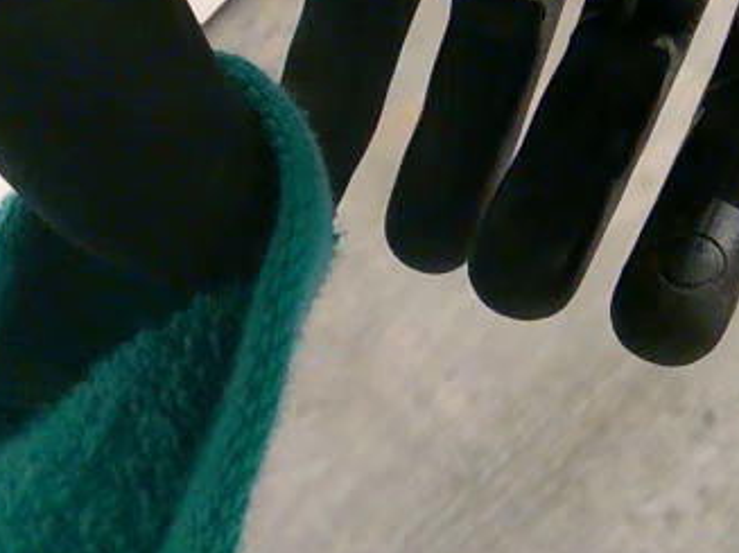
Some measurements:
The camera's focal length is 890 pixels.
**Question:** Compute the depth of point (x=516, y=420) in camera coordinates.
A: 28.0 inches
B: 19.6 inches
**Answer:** A: 28.0 inches

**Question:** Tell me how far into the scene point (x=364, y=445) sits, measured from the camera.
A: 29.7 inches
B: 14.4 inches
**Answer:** A: 29.7 inches

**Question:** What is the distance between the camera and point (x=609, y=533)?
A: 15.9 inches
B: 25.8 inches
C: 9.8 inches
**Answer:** B: 25.8 inches

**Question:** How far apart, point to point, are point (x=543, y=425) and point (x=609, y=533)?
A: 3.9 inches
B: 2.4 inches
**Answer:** A: 3.9 inches

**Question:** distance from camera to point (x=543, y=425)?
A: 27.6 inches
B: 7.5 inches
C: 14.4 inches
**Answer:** A: 27.6 inches

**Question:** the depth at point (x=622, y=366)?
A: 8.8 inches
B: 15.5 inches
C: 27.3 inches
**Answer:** C: 27.3 inches

